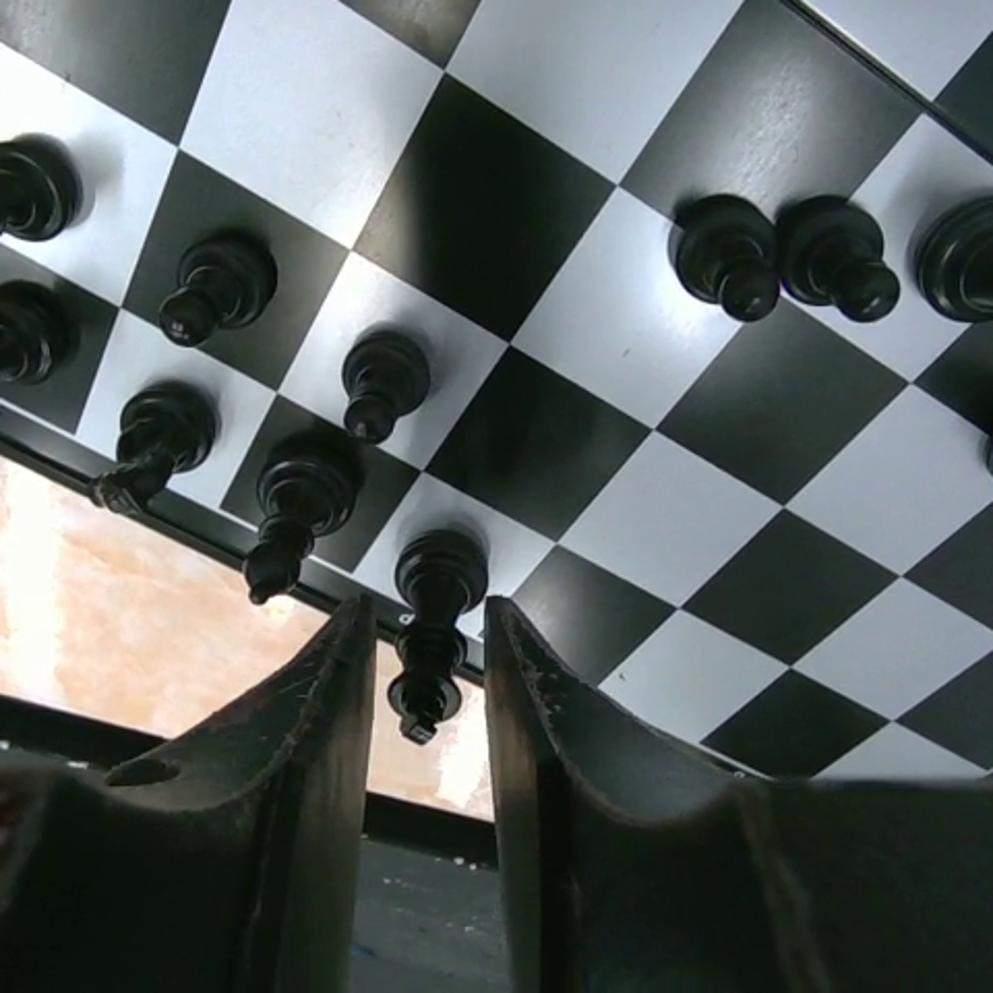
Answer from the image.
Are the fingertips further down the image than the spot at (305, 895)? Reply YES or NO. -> NO
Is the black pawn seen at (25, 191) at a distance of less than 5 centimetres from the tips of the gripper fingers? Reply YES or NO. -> NO
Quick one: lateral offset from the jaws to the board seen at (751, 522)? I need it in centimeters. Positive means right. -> 6.3
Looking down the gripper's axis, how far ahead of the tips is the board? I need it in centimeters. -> 1.9
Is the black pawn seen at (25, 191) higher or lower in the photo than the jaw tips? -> higher
